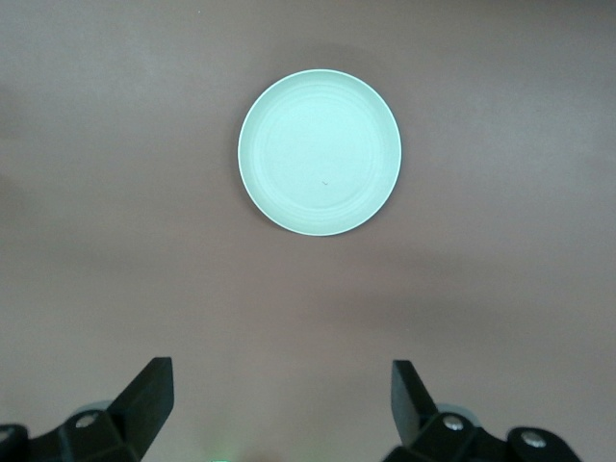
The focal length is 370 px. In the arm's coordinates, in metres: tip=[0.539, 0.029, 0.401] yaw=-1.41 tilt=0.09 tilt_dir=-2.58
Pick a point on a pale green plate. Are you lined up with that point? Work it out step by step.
Pale green plate: at (319, 152)
Going straight down, the gripper lands at: (290, 220)
Offset right in the image ≈ 0.043 m
Offset up in the image ≈ 0.097 m
Image right, in the arm's axes = (cos(yaw), sin(yaw)) = (cos(-1.41), sin(-1.41)) = (0.160, -0.987)
Image up, in the arm's axes = (-sin(yaw), cos(yaw)) = (0.987, 0.160)
Move = offset right × image right + offset up × image up = 0.043 × (0.160, -0.987) + 0.097 × (0.987, 0.160) = (0.103, -0.027) m
Goal = tip + move = (0.539, 0.029) + (0.103, -0.027) = (0.642, 0.002) m
Length of the move = √(0.103² + (-0.027)²) = 0.106 m
Lined up (within 0.02 m)? 0.106 ≥ 0.02, so no
